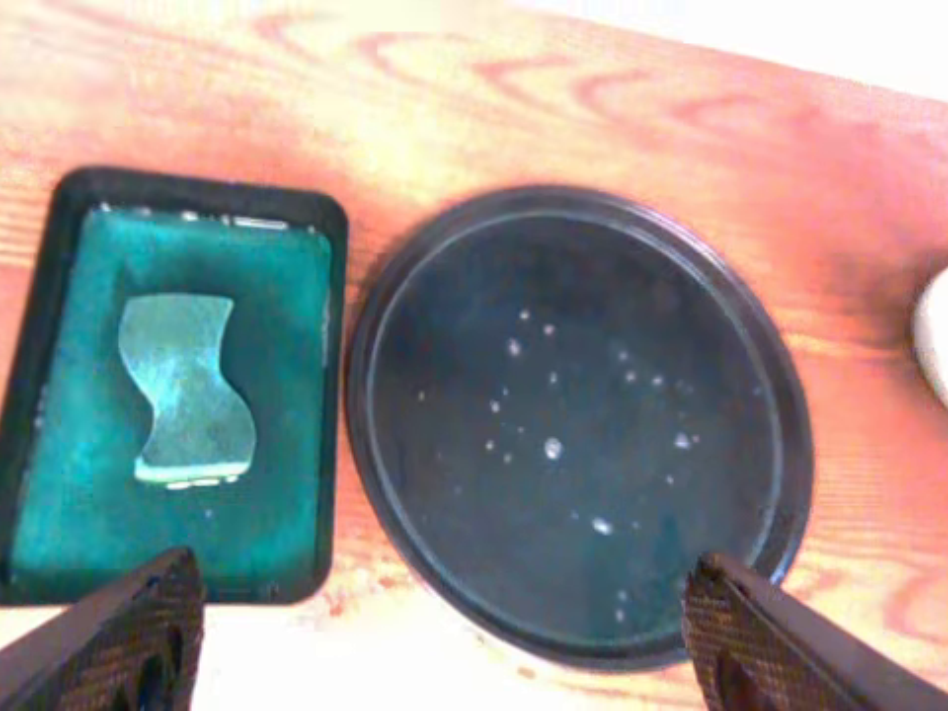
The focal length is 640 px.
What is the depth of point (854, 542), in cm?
50.2
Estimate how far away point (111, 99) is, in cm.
47.5
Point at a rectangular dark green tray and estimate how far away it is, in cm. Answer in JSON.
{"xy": [46, 395], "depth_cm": 38.9}
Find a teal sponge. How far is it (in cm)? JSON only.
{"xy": [182, 386], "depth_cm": 38.6}
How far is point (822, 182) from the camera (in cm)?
63.5
